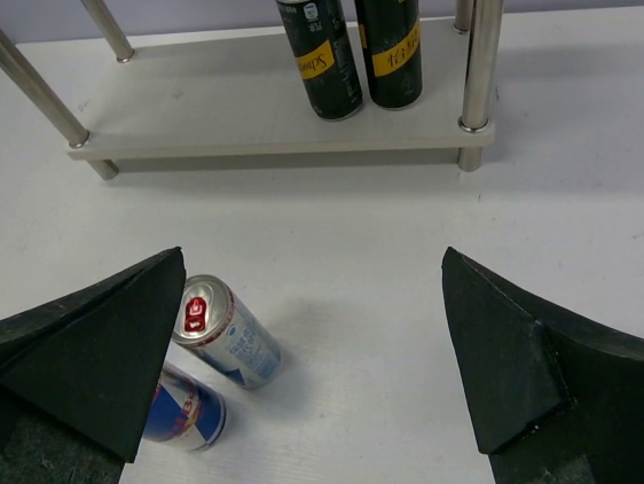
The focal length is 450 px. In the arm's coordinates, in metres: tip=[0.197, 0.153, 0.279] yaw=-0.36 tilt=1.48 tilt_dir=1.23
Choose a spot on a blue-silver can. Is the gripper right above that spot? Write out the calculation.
Blue-silver can: pixel (186, 420)
Going straight down, the gripper lands at: (385, 413)
Gap right in the picture ≈ -0.140 m
Gap up in the picture ≈ -0.014 m
Picture right, in the arm's axes = (cos(yaw), sin(yaw)) = (cos(-0.36), sin(-0.36)) = (0.936, -0.352)
Picture up, in the arm's axes = (-sin(yaw), cos(yaw)) = (0.352, 0.936)
Move = gap right * picture right + gap up * picture up = -0.140 * (0.936, -0.352) + (-0.014) * (0.352, 0.936) = (-0.136, 0.036) m
Target = tip + move = (0.197, 0.153) + (-0.136, 0.036) = (0.061, 0.189) m
Length of the move = sqrt((-0.136)^2 + 0.036^2) = 0.141 m
Lined up (within 0.02 m)? 0.141 >= 0.02, so no
